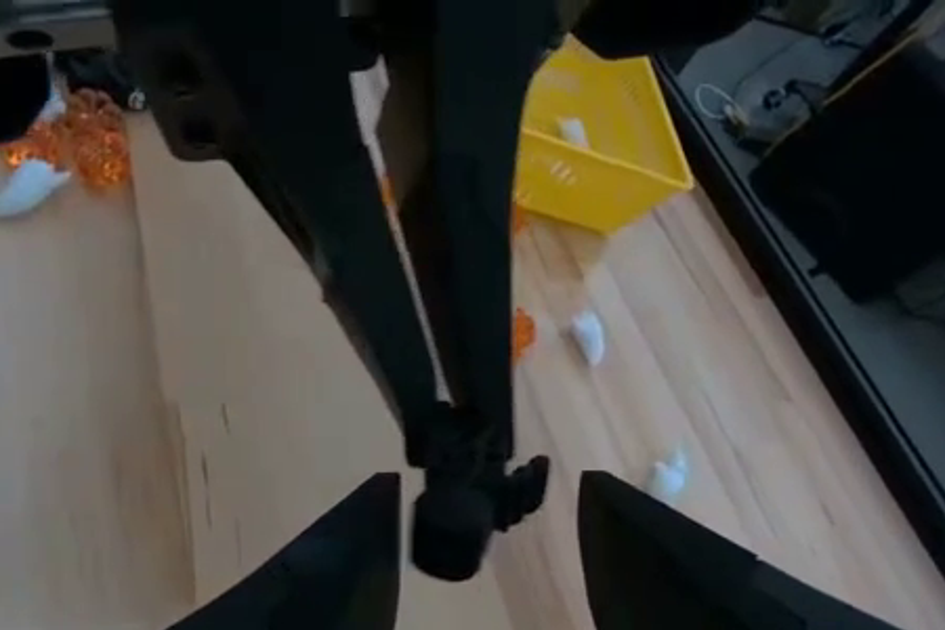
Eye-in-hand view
From the wrist camera, does the yellow bin seen at (595,185) show up left or right of the gripper? Return JSON.
Answer: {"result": "right"}
How far must I push the gripper forward so the fingertips line up with the yellow bin seen at (595,185) in centimetres? Return JSON.
Answer: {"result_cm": 28.8}
How much up or down, in tool terms, separates the jaws' aim from the yellow bin seen at (595,185) in centimetres? Return JSON. Count down as positive.
Answer: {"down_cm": -2.5}
